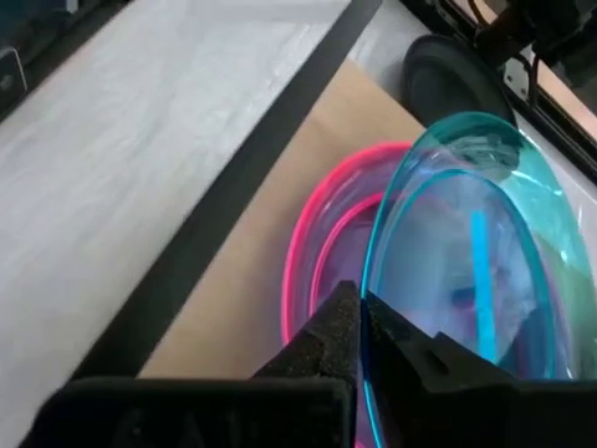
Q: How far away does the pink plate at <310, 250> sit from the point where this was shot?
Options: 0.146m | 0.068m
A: 0.146m
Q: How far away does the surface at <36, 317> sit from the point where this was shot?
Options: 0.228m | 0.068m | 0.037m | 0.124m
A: 0.228m
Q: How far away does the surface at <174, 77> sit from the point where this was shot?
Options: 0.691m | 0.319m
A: 0.319m
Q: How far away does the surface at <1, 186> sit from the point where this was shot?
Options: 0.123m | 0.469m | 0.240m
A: 0.240m
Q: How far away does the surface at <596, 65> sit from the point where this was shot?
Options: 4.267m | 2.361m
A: 2.361m
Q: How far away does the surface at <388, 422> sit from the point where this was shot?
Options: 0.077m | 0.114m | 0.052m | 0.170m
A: 0.077m
